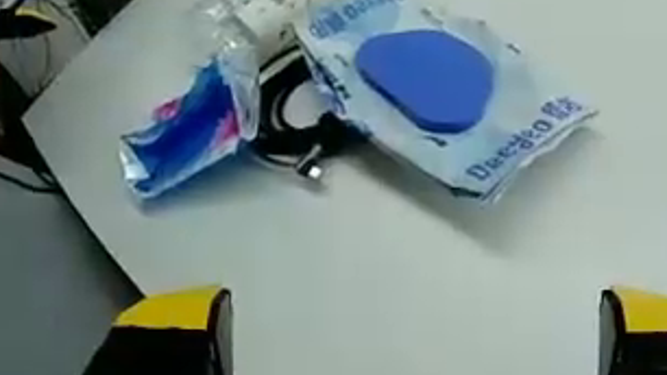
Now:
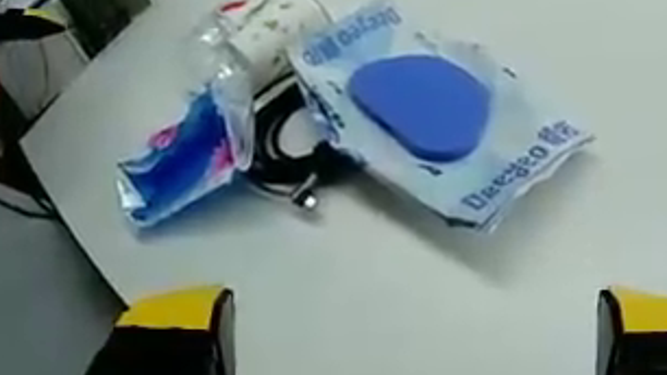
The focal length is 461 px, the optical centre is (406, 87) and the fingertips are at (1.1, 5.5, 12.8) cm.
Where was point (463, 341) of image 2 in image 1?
[465, 311]
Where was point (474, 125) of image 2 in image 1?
[478, 98]
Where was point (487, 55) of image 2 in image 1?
[491, 31]
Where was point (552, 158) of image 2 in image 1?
[555, 131]
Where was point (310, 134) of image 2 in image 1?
[315, 105]
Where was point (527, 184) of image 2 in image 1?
[530, 156]
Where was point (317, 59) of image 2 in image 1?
[323, 33]
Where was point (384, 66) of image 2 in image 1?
[390, 40]
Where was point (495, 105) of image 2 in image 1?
[499, 80]
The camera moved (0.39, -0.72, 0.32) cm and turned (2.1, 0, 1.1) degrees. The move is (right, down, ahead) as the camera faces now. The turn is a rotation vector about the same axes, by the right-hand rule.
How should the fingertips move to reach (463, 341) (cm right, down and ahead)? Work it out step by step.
Same point in image 1: (465, 311)
Lens distortion: too large to triangulate
Depth by eye ≈ 20.9 cm
Right of the camera ≈ 2.9 cm
Down from the camera ≈ 13.0 cm
Offset = (right, down, depth) - fingertips = (2.9, 13.0, 20.9) - (1.1, 5.5, 12.8) = (1.8, 7.5, 8.1) cm
Would closing now pinch that exact spot? no
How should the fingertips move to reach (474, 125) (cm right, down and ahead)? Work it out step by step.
Same point in image 1: (478, 98)
Lens distortion: too large to triangulate
Depth by eye ≈ 28.0 cm
Right of the camera = (x - centre x) × depth / focal length = (474 - 406) × 28.0 / 461 = 4.1 cm
Down from the camera = (y - centre y) × depth / focal length = (125 - 87) × 28.0 / 461 = 2.3 cm
Offset = (right, down, depth) - fingertips = (4.1, 2.3, 28.0) - (1.1, 5.5, 12.8) = (3.0, -3.2, 15.2) cm
Would closing now pinch that exact spot? no
